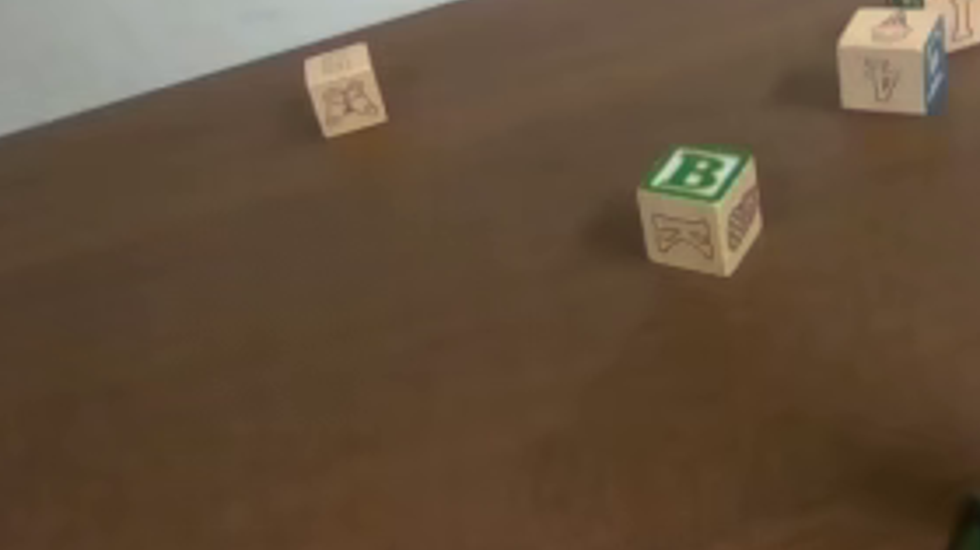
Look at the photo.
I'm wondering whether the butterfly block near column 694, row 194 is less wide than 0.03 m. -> no
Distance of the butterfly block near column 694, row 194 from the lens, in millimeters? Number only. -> 371
